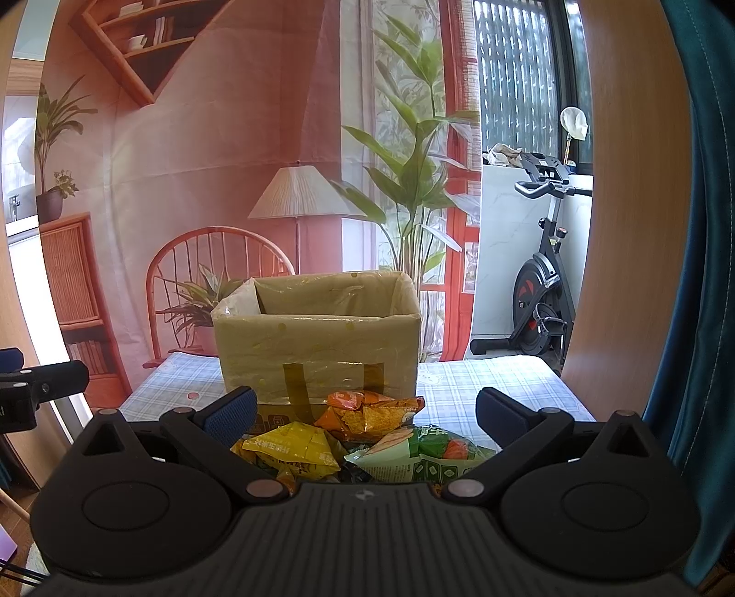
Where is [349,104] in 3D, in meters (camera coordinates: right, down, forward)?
(-0.033, -0.467, 0.703)

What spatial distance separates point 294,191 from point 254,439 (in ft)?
1.815

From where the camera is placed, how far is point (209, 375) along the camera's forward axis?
27.03 inches

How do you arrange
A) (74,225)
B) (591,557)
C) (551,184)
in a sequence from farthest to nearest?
(551,184), (74,225), (591,557)

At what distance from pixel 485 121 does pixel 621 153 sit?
5.095 ft

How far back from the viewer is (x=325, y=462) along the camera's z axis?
1.253 ft

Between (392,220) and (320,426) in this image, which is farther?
(392,220)

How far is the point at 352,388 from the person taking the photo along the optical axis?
46.8 centimetres

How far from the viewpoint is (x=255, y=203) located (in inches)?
28.91

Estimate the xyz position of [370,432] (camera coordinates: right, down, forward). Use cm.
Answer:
(0.8, 15.9, 40.5)

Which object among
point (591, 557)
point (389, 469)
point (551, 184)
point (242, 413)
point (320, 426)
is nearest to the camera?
point (591, 557)

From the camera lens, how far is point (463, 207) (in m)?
0.853

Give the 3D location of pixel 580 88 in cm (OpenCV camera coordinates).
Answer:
(127.3, -126.5, 140.2)

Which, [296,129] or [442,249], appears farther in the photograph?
[442,249]

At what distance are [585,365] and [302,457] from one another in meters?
0.581

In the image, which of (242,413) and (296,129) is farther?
(296,129)

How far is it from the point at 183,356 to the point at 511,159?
1.770 m

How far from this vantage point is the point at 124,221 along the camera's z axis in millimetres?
661

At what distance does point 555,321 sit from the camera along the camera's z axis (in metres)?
1.037

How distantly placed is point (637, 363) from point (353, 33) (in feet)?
2.995

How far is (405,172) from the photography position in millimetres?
790

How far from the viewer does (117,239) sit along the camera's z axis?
0.669 m

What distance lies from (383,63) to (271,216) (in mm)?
468
